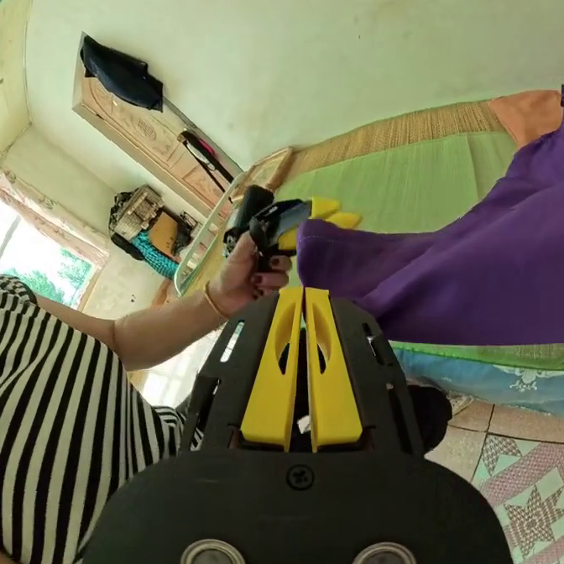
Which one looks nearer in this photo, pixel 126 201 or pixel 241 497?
pixel 241 497

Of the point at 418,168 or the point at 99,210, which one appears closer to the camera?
the point at 418,168

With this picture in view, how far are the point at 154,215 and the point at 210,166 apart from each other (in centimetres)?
110.9

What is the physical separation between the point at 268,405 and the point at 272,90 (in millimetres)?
1294

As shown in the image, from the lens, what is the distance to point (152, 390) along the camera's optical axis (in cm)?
228.0

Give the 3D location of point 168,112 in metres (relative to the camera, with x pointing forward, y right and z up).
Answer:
(1.193, -0.739, 1.072)

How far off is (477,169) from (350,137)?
0.65 meters

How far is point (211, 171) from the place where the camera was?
155.2 centimetres

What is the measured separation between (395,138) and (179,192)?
6.808ft

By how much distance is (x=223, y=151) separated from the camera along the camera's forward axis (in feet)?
4.75

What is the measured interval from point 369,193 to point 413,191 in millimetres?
148

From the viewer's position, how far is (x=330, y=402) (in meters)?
0.06

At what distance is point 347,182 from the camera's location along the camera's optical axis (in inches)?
31.04

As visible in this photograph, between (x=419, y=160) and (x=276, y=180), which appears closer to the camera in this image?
(x=419, y=160)

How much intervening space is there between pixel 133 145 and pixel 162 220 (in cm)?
87.4

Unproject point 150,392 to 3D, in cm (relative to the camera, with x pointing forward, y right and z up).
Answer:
(229.1, -152.8, -122.5)

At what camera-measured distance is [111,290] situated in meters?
2.59

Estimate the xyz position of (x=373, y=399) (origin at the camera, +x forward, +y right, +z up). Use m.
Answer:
(0.063, 0.028, -0.036)

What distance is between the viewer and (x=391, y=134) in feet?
2.51

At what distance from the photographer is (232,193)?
1.37m

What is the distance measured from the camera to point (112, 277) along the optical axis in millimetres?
2591

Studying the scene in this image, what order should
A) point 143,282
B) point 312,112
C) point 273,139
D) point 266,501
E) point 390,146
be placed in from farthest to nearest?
1. point 143,282
2. point 273,139
3. point 312,112
4. point 390,146
5. point 266,501

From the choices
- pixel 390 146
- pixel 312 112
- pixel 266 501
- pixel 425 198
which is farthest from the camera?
pixel 312 112
